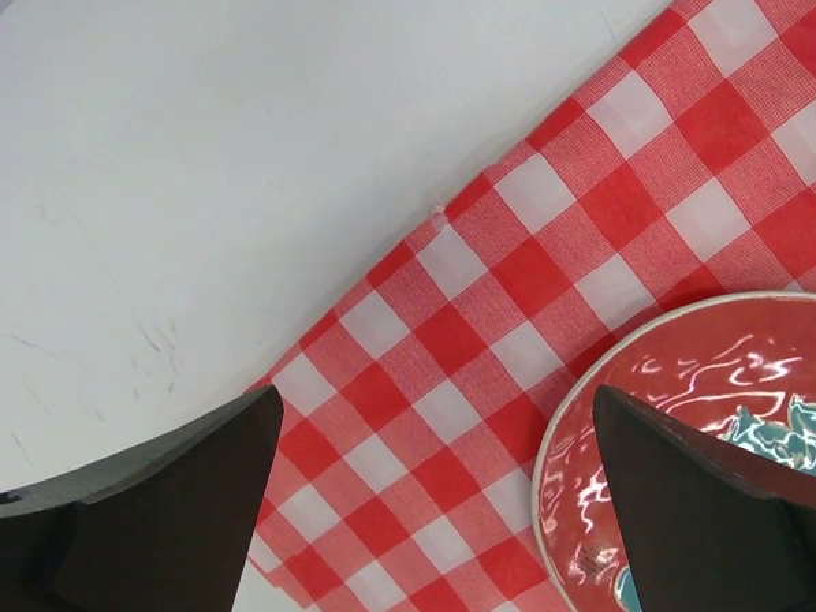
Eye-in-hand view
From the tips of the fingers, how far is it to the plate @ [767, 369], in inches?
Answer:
7.7
